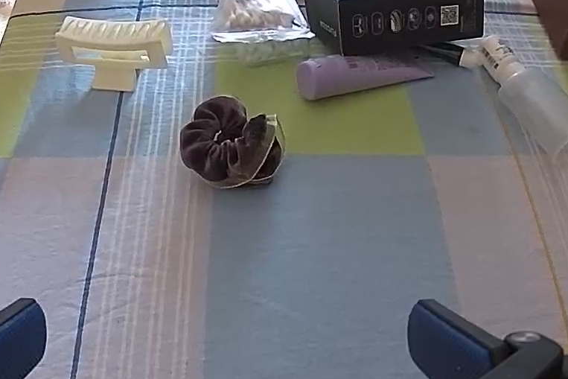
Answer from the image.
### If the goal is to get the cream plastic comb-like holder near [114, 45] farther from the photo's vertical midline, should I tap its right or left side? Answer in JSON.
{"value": "right"}

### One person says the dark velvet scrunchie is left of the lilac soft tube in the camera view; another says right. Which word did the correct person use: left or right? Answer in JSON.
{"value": "left"}

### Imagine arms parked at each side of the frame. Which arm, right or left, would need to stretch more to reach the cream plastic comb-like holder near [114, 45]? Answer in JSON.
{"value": "right"}

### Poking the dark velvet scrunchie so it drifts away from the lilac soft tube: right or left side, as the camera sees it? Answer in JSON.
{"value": "right"}

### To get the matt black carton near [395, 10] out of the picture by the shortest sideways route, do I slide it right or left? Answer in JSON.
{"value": "right"}

